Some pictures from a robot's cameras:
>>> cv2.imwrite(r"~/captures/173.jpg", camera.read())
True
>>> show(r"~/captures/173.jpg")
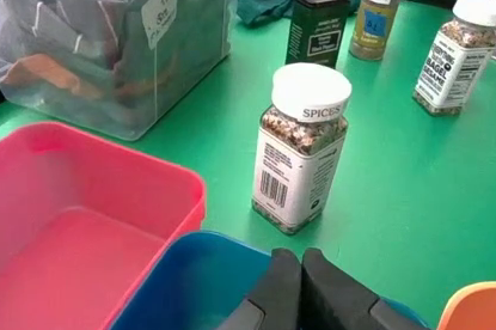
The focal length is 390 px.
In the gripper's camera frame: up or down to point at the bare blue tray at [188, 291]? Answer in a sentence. In the wrist camera image, pointing straight at the bare blue tray at [188, 291] requires the gripper to move down.
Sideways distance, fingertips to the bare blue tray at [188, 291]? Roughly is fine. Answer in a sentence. Measured sideways from the fingers, the position of the bare blue tray at [188, 291] is 5 centimetres left.
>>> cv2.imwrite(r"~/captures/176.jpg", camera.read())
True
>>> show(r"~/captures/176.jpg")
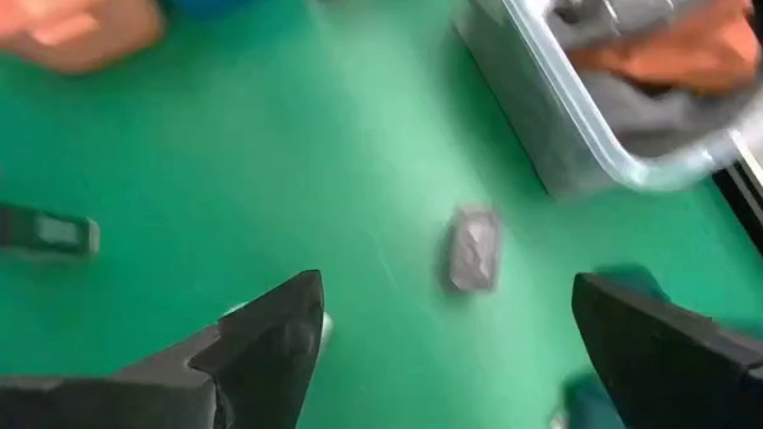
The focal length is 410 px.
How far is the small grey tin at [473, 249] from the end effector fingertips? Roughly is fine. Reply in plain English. Straight-line range from the fingertips to the small grey tin at [473, 249]: 17 centimetres.
